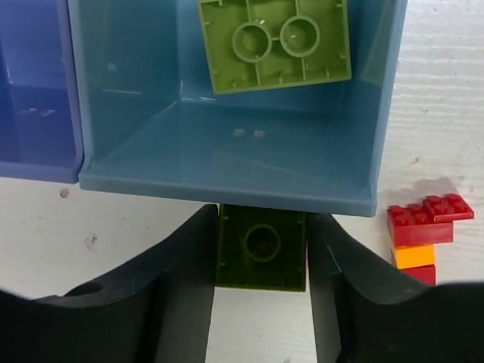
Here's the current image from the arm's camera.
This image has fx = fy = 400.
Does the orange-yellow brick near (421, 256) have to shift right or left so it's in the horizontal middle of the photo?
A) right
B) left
B
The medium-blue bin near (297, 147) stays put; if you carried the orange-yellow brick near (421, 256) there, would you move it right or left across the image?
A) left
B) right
A
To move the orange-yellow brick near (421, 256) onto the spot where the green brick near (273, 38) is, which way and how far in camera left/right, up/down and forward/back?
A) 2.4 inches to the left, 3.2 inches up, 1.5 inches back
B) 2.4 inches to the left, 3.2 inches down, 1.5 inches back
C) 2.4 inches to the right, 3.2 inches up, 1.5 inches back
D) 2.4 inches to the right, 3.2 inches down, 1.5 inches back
A
